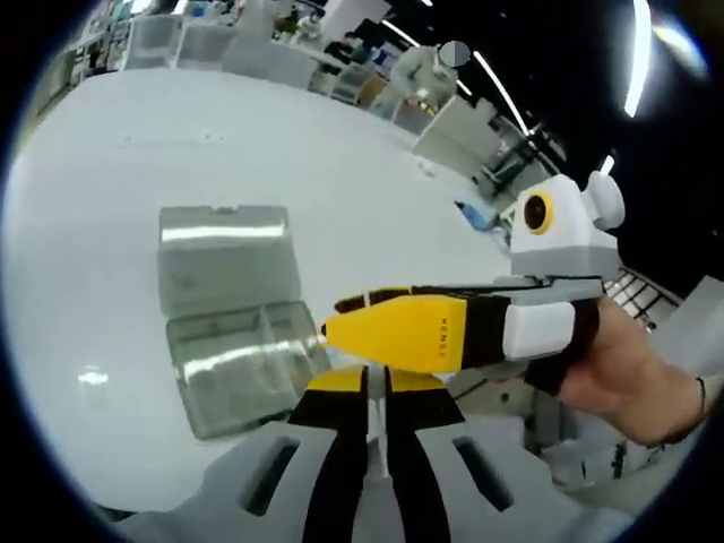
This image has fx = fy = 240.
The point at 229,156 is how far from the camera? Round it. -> That's 39 centimetres.
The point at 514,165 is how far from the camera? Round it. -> That's 161 centimetres.
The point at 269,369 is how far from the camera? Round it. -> That's 24 centimetres.
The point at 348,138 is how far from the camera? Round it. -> That's 75 centimetres.
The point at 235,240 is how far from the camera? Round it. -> That's 25 centimetres.
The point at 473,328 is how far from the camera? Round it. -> That's 8 centimetres.
